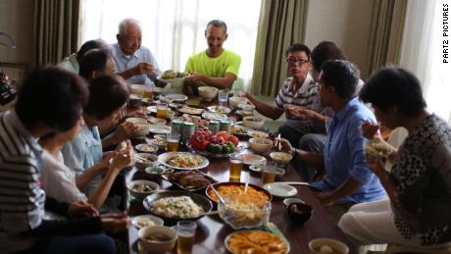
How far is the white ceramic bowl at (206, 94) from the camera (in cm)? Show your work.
Edge pixels: (197, 92), (218, 92)
True size ≈ 17.8 cm
Size in the image = 218 − 197 = 21 px
Focal length ≈ 480 px
Distance = focal length × true size / size in the image = 480 × 17.8 / 21 = 406.9 cm
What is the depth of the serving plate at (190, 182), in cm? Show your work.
Edge pixels: (166, 180), (217, 180)
True size ≈ 24.3 cm
Size in the image = 217 − 166 = 51 px
Distance = focal length × true size / size in the image = 480 × 24.3 / 51 = 228.7 cm
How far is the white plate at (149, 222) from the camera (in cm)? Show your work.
Edge pixels: (131, 223), (162, 219)
True size ≈ 12.1 cm
Size in the image = √((162 − 131)² + (223 − 219)²) = 31 px
Distance = focal length × true size / size in the image = 480 × 12.1 / 31 = 187.4 cm
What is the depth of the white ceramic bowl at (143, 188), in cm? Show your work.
Edge pixels: (127, 187), (159, 187)
True size ≈ 14.4 cm
Size in the image = 159 − 127 = 32 px
Distance = focal length × true size / size in the image = 480 × 14.4 / 32 = 216.0 cm
